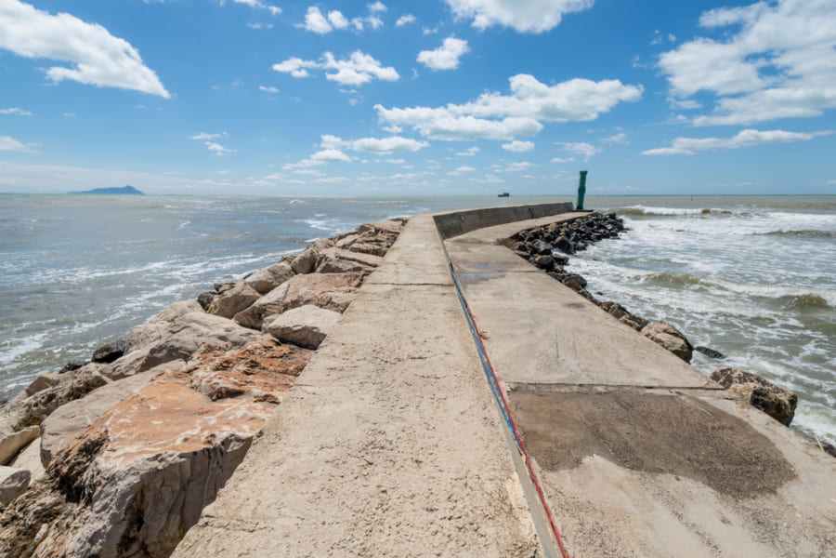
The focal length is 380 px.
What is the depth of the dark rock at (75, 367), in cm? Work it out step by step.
Edge pixels: (60, 369), (89, 362)
Real size ~ 35.2 cm
Size in the image = sqrt((89 - 60)**2 + (369 - 362)**2) = 30 px
Distance from the camera = focal length * real size / size in the image = 380 * 35.2 / 30 = 445.9 cm
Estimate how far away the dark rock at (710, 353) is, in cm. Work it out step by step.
Edge pixels: (694, 347), (724, 358)
Real size ~ 35.6 cm
Size in the image = sqrt((724 - 694)**2 + (358 - 347)**2) = 32 px
Distance from the camera = focal length * real size / size in the image = 380 * 35.6 / 32 = 422.8 cm
